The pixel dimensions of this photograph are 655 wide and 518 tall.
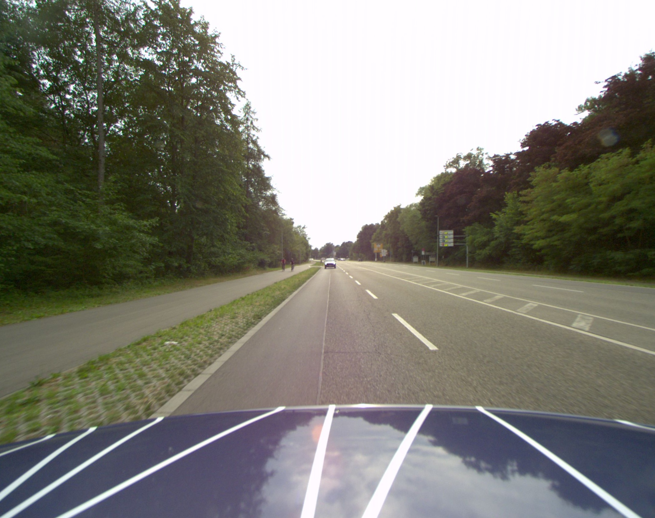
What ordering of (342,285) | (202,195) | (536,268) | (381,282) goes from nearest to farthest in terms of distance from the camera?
(342,285) < (381,282) < (202,195) < (536,268)

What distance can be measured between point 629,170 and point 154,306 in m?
23.4

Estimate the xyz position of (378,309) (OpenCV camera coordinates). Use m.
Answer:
(1.61, 1.57, 8.91)

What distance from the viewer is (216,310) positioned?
955cm

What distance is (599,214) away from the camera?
17.5 meters

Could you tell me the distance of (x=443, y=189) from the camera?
48624 millimetres

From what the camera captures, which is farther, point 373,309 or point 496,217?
point 496,217

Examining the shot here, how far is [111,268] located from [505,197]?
36.8 meters

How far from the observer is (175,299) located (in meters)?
12.2

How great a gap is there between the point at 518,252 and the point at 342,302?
26.4m

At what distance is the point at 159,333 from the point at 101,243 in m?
6.61

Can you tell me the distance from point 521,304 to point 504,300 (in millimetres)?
841

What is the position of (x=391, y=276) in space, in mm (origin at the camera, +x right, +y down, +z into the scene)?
(5183, 1448, 23006)

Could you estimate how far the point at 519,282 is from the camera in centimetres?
1607

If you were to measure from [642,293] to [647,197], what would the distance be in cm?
756

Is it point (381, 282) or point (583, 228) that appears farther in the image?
point (583, 228)

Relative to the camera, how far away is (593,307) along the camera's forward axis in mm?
8226

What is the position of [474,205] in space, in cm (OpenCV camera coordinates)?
(1864, -678, 3605)

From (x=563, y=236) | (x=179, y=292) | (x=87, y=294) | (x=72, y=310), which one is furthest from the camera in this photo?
(x=563, y=236)

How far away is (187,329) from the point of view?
268 inches

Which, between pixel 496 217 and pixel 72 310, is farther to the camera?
pixel 496 217

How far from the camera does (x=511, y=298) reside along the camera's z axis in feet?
34.1

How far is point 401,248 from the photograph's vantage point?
78273 millimetres
